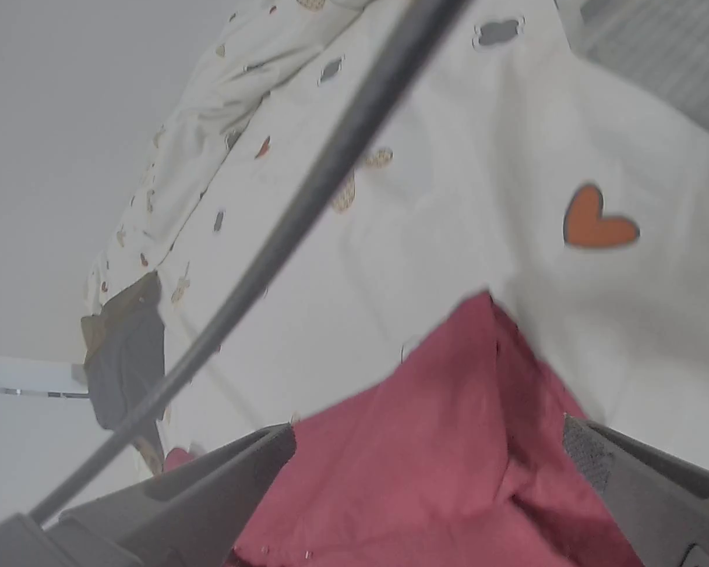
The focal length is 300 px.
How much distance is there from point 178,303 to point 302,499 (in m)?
0.471

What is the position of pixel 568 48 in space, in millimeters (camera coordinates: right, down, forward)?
(135, -163, 137)

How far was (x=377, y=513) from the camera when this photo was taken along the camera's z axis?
16.6cm

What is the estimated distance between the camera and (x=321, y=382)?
0.816 ft

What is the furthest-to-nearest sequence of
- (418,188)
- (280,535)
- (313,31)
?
1. (313,31)
2. (280,535)
3. (418,188)

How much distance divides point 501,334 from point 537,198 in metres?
0.080

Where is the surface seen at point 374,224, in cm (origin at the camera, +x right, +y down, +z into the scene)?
(1.4, -4.5, 23.0)

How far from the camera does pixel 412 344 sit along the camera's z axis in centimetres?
19.2

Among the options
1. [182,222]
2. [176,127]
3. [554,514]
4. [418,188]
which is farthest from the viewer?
[182,222]

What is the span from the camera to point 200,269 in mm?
501

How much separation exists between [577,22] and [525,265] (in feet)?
0.556

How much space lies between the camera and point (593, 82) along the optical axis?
0.125 m

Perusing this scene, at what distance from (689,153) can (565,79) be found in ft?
0.301

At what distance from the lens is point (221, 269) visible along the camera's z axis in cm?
43.3

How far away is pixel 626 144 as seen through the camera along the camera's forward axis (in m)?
0.110

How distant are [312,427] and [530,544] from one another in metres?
0.180

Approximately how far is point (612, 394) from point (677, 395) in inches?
1.25

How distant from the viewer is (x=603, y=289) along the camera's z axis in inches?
4.44

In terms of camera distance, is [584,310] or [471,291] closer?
[584,310]

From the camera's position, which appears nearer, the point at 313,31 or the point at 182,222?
the point at 313,31

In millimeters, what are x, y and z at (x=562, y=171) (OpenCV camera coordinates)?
(113, -64, 136)

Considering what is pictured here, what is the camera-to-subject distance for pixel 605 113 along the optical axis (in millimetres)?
119

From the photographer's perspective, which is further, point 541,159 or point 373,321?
point 373,321
